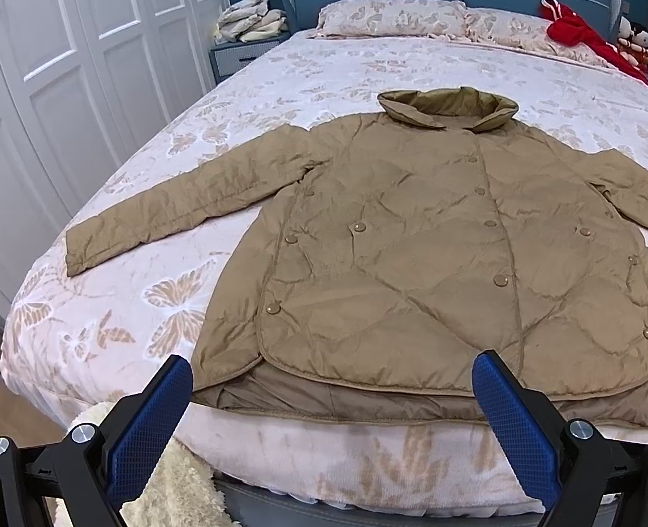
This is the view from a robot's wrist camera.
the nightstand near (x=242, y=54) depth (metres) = 1.669
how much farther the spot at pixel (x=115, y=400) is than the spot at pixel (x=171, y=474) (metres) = 0.057
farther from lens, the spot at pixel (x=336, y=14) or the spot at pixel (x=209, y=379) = spot at pixel (x=336, y=14)
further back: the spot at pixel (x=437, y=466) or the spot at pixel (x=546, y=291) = spot at pixel (x=546, y=291)
